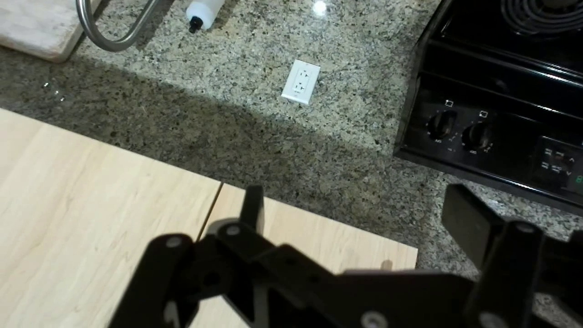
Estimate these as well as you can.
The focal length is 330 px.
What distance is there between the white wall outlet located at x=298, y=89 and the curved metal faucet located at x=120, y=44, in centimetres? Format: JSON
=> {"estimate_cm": 40.6}
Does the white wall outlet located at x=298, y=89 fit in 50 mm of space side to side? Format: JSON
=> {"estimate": false}
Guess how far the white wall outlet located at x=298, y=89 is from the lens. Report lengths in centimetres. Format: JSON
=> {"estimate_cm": 81.3}
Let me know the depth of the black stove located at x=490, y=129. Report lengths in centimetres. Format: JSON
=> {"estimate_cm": 67.0}
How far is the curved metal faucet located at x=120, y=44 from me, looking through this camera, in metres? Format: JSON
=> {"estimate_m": 0.730}
